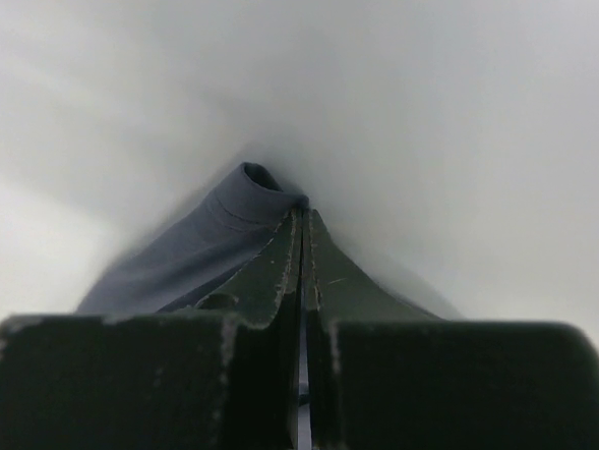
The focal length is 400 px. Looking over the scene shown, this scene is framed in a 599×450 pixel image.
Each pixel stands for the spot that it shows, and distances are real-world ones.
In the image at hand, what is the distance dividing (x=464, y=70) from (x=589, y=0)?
39 mm

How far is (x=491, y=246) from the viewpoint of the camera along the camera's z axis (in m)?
0.158

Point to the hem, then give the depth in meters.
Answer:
(242, 195), 0.179 meters

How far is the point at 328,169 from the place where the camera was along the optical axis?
6.45 inches

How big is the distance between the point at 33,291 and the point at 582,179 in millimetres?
327

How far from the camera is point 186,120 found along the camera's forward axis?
0.175m

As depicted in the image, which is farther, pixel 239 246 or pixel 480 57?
pixel 239 246

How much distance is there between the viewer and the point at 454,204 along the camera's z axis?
0.154m

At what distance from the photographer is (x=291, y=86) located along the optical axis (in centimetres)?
15.3

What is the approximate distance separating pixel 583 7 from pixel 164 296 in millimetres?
230

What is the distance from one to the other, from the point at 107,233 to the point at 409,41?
0.616 ft

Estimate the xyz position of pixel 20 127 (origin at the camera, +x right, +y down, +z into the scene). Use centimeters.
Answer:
(-15.3, -5.3, 20.8)

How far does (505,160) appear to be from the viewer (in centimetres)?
14.1

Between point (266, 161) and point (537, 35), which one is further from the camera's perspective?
point (266, 161)

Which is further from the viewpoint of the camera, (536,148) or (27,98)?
(27,98)

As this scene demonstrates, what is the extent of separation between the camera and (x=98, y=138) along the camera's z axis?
19.5 cm

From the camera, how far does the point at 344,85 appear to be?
147mm

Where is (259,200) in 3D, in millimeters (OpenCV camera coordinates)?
(-18, -12, 177)
